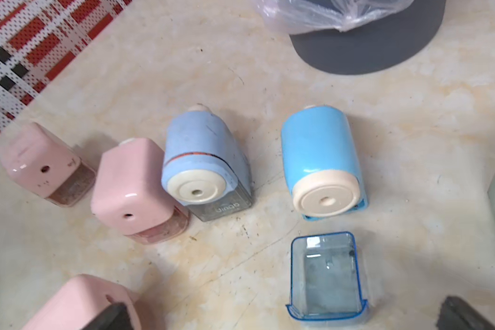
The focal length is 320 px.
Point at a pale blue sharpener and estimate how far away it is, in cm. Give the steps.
Location: (324, 178)
Edge pixels: (284, 170), (356, 153)
Apparent size = √((356 − 284)² + (170 − 153)²) = 74 px
True size ≈ 5.4 cm
Distance from the camera = focal length × true size / apparent size = 320 × 5.4 / 74 = 23.4 cm
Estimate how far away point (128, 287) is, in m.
0.31
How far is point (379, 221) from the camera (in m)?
0.27
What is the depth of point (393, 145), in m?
0.31
